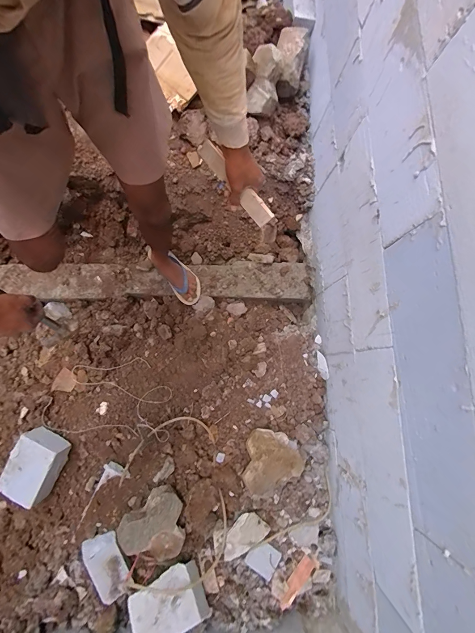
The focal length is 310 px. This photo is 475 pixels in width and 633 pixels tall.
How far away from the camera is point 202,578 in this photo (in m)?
1.020

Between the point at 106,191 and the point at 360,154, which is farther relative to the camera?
the point at 106,191

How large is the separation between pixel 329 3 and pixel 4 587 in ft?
7.215

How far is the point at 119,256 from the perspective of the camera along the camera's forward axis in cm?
122.7

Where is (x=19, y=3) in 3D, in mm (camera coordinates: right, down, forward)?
(-253, -363, 359)

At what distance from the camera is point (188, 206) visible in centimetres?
117.4

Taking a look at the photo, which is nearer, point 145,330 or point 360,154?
point 360,154

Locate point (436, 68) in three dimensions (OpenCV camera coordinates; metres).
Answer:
(0.352, -0.439, 0.546)

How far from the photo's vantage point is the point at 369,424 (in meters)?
0.806

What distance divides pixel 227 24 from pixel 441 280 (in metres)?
0.505

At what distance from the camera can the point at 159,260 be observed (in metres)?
1.148

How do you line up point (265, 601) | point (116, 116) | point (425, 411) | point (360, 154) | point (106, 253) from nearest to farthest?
1. point (116, 116)
2. point (425, 411)
3. point (360, 154)
4. point (265, 601)
5. point (106, 253)

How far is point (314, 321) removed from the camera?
1.222 m

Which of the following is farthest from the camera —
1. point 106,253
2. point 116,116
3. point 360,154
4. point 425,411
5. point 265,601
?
point 106,253

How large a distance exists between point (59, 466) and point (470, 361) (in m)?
1.237

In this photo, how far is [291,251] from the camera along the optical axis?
4.226 feet

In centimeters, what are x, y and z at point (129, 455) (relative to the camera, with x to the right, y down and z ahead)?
(-37.9, 48.6, 108.1)

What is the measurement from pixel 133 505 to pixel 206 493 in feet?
0.739

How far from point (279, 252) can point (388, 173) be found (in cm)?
61.7

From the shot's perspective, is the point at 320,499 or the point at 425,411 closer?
the point at 425,411

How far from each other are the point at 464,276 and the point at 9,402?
1406 mm

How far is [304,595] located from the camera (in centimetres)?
96.5

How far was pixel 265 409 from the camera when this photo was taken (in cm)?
109.6
